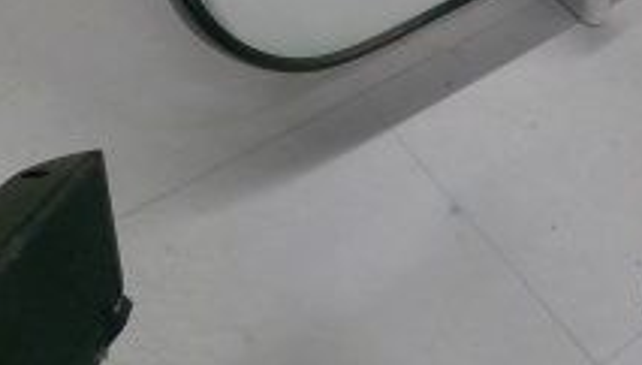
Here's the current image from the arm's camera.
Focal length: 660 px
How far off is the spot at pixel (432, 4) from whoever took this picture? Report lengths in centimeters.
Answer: About 16.1 centimeters.
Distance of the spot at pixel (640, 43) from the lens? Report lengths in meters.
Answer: About 0.194 meters.
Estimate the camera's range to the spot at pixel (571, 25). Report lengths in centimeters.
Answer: About 19.8 centimeters.
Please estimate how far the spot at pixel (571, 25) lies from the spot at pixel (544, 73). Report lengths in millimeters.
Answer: About 23 millimeters.
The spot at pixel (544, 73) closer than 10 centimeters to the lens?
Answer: Nope.
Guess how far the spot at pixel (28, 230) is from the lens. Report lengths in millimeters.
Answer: About 76 millimeters.
